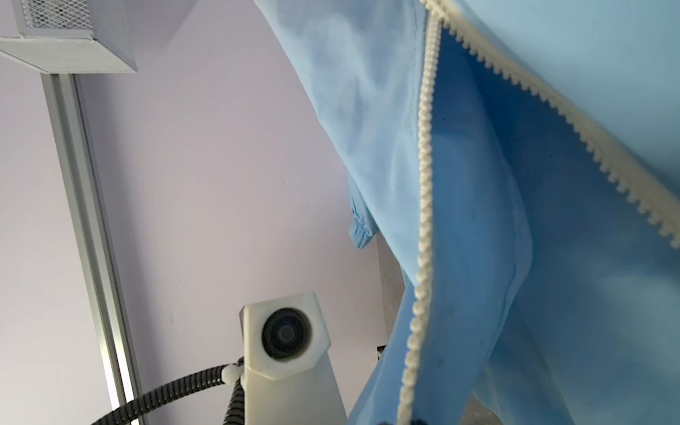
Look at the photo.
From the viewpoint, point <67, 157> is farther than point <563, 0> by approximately 20 inches.
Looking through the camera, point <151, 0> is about 23 inches away.
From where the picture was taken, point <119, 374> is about 24 inches away.
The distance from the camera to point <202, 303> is 25 inches.
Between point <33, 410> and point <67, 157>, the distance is 14 inches.
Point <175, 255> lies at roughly 24 inches from the camera.
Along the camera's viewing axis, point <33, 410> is 24 inches out.
